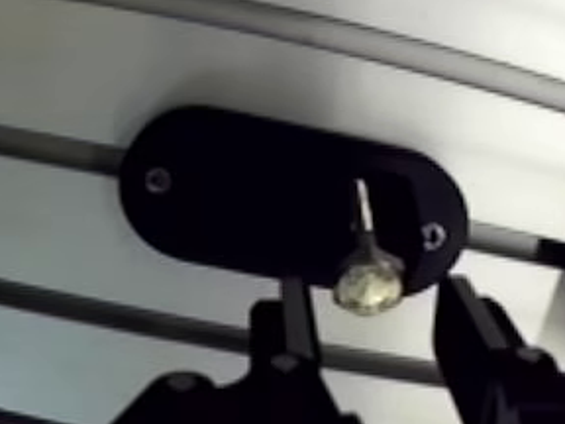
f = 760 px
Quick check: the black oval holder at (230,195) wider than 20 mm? yes
